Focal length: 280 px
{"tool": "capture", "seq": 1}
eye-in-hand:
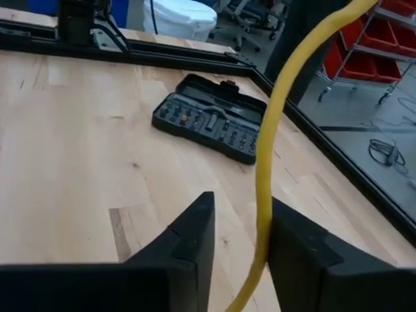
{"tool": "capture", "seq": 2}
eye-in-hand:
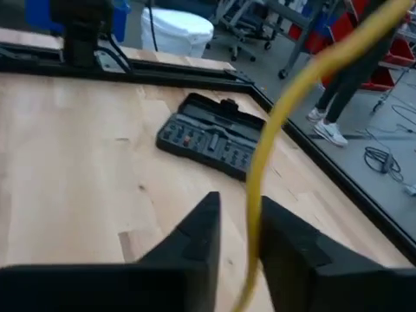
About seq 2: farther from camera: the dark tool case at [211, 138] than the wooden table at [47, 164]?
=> yes
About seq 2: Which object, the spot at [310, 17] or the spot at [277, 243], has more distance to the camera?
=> The spot at [310, 17] sits farther back.
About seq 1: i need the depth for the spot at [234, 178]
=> The camera is 36 cm from the spot at [234, 178].
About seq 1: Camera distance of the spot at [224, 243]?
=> Roughly 28 cm from the viewpoint.
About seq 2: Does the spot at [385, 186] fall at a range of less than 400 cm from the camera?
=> yes
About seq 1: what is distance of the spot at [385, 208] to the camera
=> I'd say 39 cm.
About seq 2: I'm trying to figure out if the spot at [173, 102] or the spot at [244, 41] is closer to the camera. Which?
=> The spot at [173, 102] is closer to the camera.
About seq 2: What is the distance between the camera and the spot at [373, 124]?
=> Close to 306 cm.
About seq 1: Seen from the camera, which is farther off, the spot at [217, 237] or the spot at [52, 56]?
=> It would be the spot at [52, 56].
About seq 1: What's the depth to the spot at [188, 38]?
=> The depth is 160 cm.
